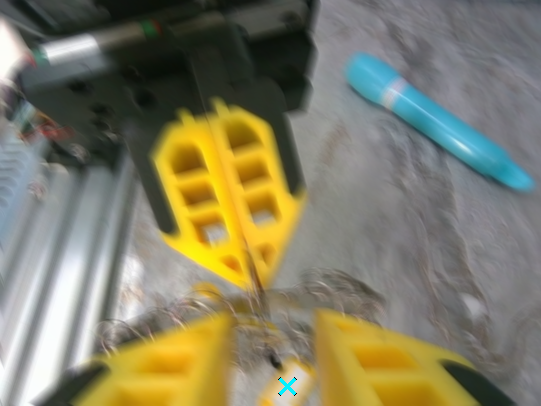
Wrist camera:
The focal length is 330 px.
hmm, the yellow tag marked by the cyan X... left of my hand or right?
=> I'm going with right.
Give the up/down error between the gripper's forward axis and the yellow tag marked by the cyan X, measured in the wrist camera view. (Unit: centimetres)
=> Just 14.5 cm down.
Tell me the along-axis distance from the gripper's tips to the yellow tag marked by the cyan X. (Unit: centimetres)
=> The yellow tag marked by the cyan X is 8.6 cm ahead.
